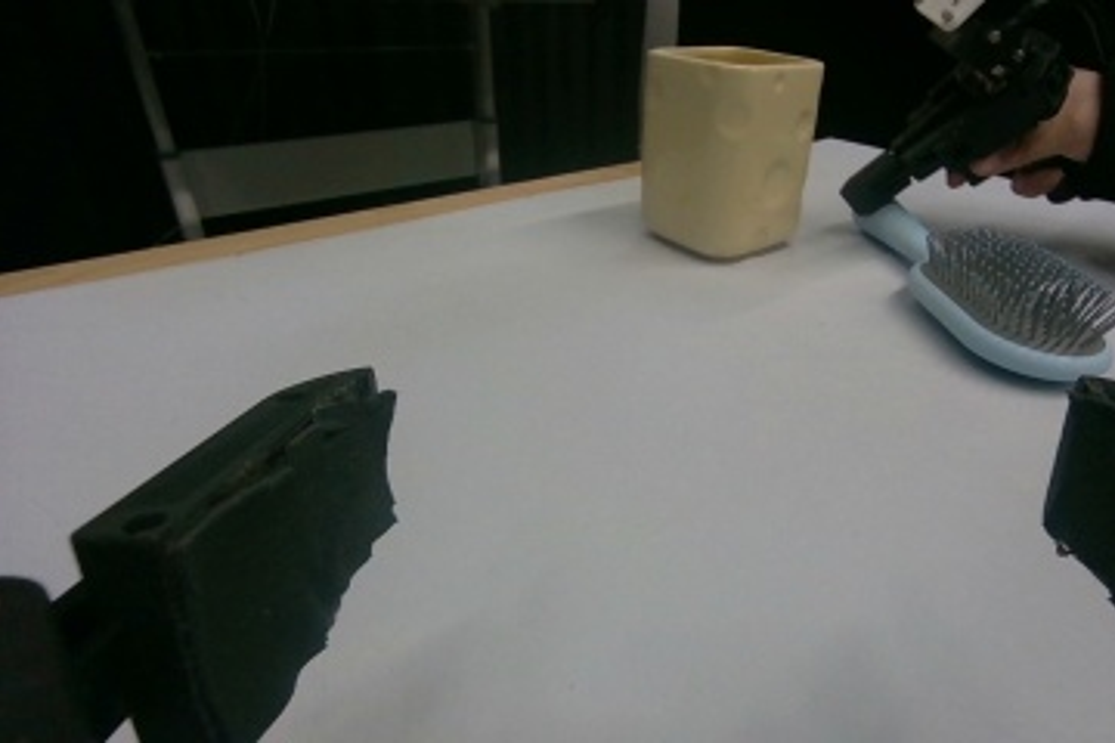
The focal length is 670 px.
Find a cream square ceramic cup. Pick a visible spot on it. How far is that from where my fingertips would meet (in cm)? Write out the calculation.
Where the fingertips would meet: at (711, 416), depth ≈ 11.4 cm
Cream square ceramic cup: at (729, 94), depth ≈ 35.8 cm
Forward = object depth − fingertip depth = 35.8 − 11.4 = 24.4 cm
Right of the fingertips ≈ 3.1 cm
Down from the fingertips ≈ -15.6 cm
Straight-line distance = √(forward² + right² + down²) = √(24.4² + 3.1² + (-15.6)²) = 29.1 cm
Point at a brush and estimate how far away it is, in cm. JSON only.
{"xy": [1011, 298], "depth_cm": 31.5}
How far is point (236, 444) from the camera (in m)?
0.07
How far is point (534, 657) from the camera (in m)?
0.17
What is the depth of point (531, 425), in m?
0.26
